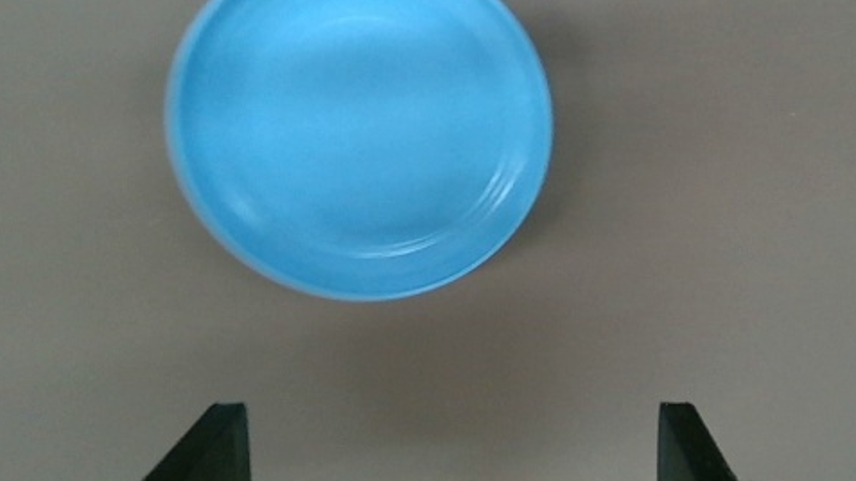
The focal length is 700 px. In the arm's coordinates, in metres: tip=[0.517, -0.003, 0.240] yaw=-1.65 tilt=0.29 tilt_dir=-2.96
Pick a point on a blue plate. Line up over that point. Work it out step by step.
Blue plate: at (358, 117)
Where the gripper would land: (445, 116)
Offset right in the image ≈ -0.047 m
Offset up in the image ≈ 0.002 m
Image right, in the arm's axes = (cos(yaw), sin(yaw)) = (cos(-1.65), sin(-1.65)) = (-0.079, -0.997)
Image up, in the arm's axes = (-sin(yaw), cos(yaw)) = (0.997, -0.079)
Move = offset right × image right + offset up × image up = -0.047 × (-0.079, -0.997) + 0.002 × (0.997, -0.079) = (0.006, 0.047) m
Goal = tip + move = (0.517, -0.003) + (0.006, 0.047) = (0.523, 0.044) m
Distance to move = √(0.006² + 0.047²) = 0.047 m
Already lined up (within 0.02 m)? 0.047 ≥ 0.02, so no
